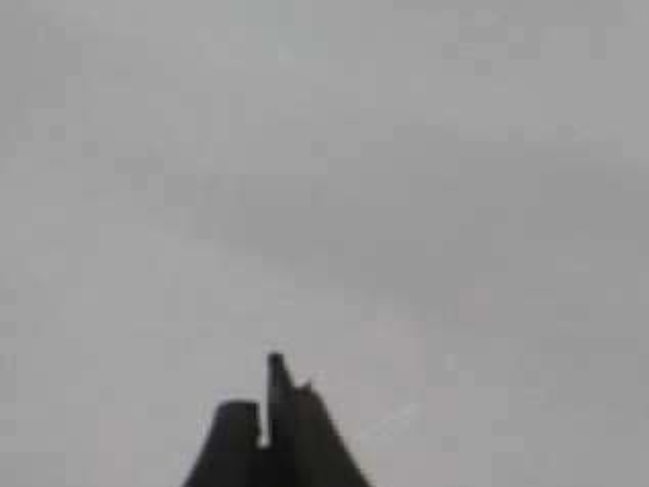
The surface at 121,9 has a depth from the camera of 0.323 m.
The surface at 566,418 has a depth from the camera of 0.326 m.
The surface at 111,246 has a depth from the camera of 0.352 m.
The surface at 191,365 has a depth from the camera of 0.359 m.
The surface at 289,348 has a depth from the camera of 0.346 m.
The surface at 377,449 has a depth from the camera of 0.349 m.
